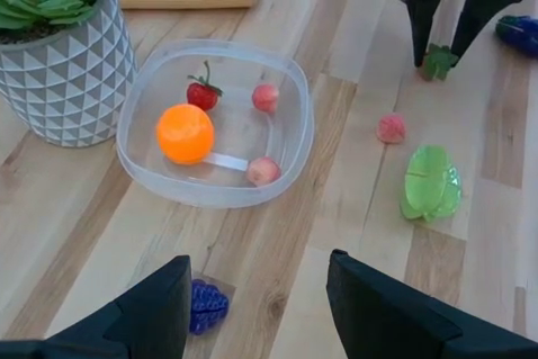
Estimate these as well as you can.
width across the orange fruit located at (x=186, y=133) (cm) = 5
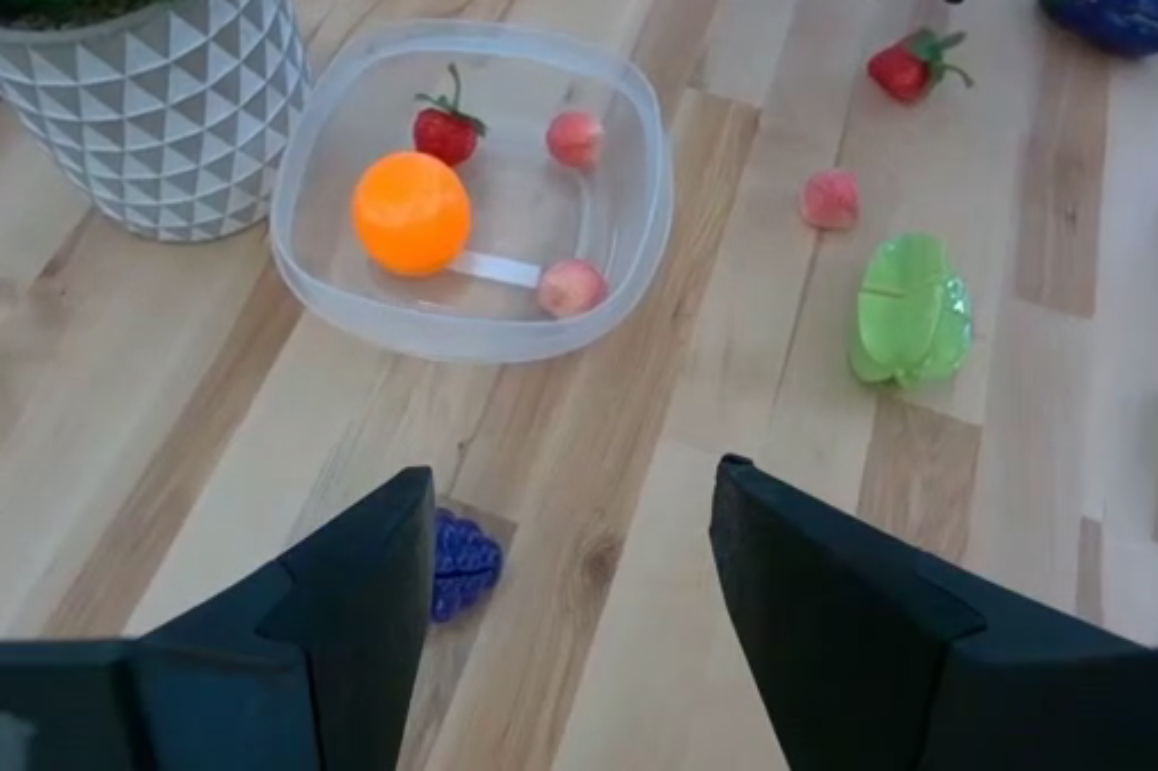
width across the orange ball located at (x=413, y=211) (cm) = 5
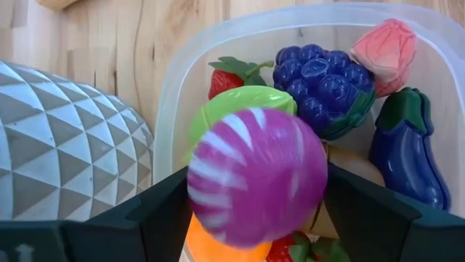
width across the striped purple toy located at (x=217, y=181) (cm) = 5
